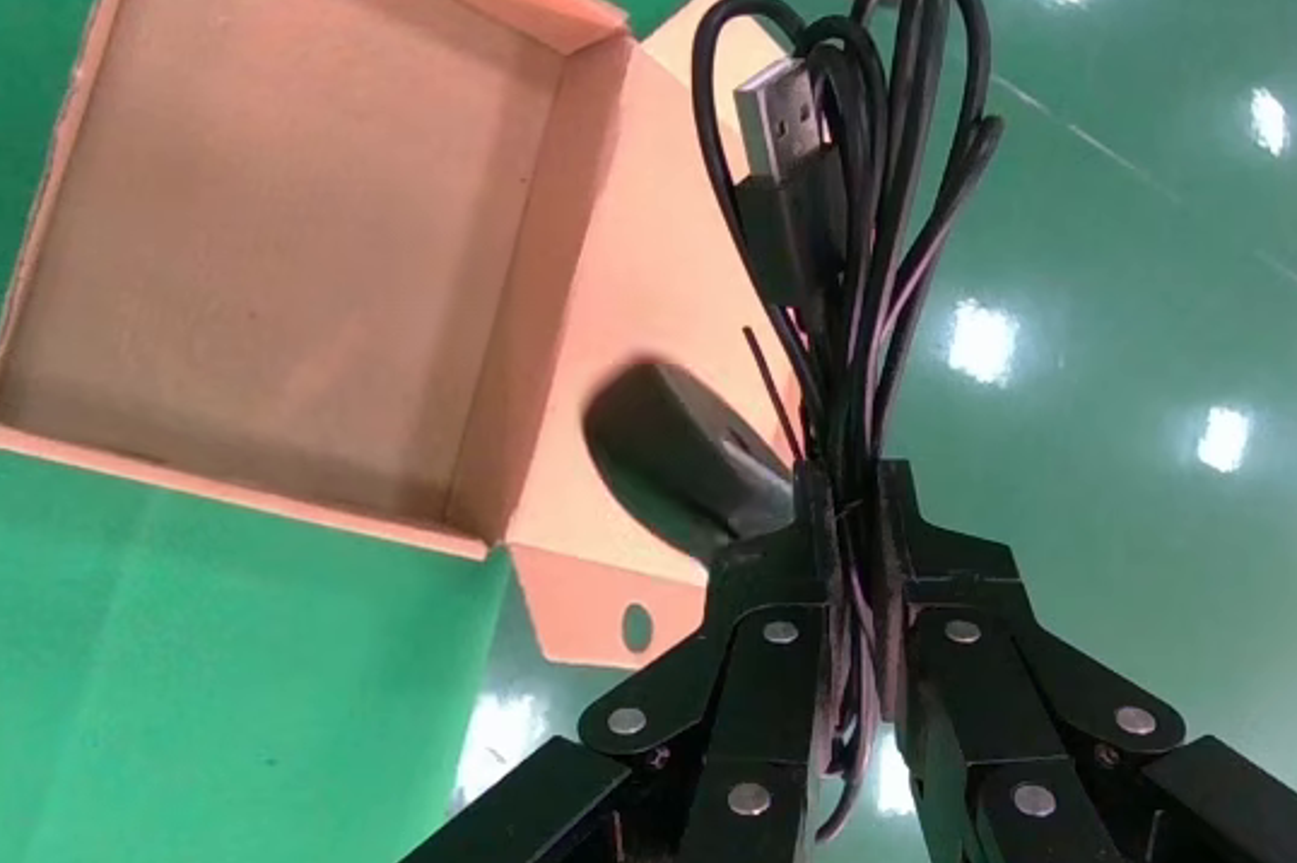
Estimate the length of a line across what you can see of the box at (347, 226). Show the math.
Physical span ≈ 30.5 cm
Edges: (60, 118), (761, 383)
Span in the image = sqrt((761 - 60)^2 + (383 - 118)^2) = 749 px
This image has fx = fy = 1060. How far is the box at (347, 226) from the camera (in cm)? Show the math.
Depth = focal length * physical span / span in the image = 1060 * 30.5 / 749 = 43.2 cm
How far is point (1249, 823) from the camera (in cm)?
8.9
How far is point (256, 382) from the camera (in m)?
0.407
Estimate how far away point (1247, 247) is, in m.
0.836
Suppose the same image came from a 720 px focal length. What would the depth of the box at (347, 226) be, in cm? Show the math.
Depth = focal length * physical span / span in the image = 720 * 30.5 / 749 = 29.3 cm
